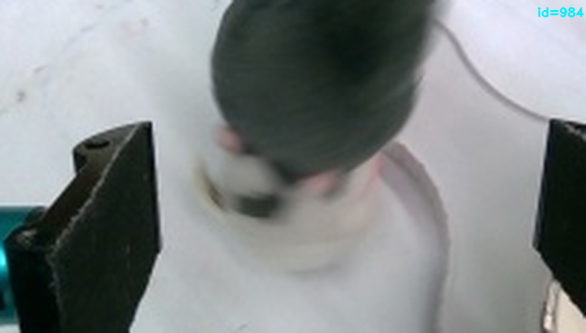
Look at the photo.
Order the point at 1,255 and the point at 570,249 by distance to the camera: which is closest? the point at 1,255
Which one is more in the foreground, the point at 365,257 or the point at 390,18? the point at 390,18
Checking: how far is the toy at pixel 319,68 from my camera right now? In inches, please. 5.8 inches
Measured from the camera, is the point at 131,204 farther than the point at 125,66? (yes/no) no
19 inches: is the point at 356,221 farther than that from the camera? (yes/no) no
